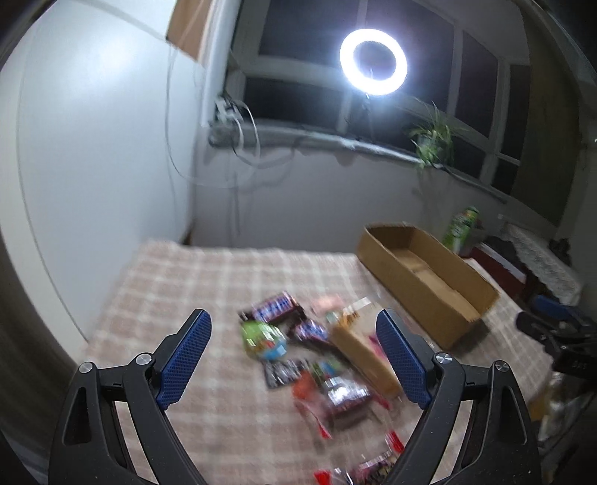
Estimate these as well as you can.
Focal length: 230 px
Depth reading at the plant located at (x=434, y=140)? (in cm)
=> 66.2 centimetres
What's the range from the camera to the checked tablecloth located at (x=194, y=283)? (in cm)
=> 29.9 centimetres
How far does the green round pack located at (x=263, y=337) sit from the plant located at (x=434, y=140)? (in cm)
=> 85.7 centimetres
